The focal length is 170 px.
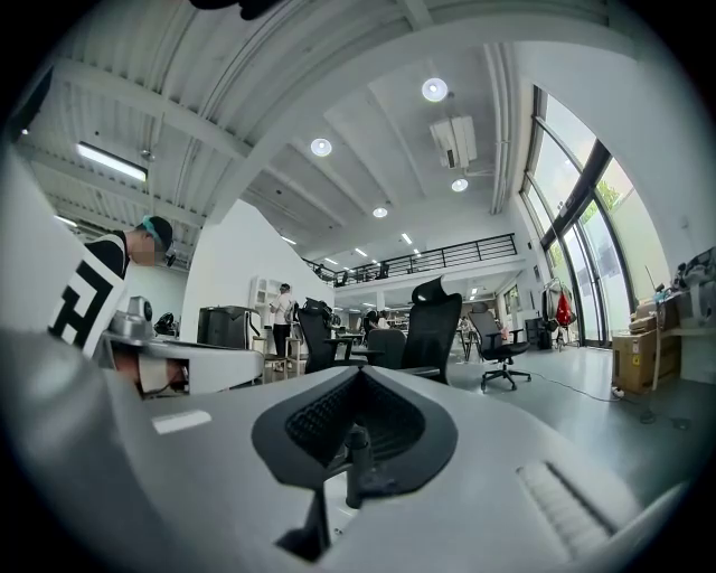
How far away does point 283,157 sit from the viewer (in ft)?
14.700

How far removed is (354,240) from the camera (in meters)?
7.335

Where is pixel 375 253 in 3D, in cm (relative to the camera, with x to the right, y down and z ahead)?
(60.7, -135.0, 732.5)

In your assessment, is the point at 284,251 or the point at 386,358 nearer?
the point at 386,358

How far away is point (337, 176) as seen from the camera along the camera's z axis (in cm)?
534.3

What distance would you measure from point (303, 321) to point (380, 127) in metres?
5.223

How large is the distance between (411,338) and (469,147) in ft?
16.114

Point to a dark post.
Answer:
(356, 454)

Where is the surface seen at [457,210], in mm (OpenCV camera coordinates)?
(3430, -2635, 5332)

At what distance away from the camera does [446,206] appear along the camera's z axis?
5.523 meters

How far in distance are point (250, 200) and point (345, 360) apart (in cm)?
708.9

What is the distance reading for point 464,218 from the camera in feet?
17.046

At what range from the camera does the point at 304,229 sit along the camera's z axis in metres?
7.624

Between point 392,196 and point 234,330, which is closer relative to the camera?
point 234,330

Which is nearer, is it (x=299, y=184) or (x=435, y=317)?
(x=435, y=317)

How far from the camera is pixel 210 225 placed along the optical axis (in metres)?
2.203

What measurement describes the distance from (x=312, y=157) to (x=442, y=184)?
4.470m

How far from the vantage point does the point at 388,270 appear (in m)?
6.918
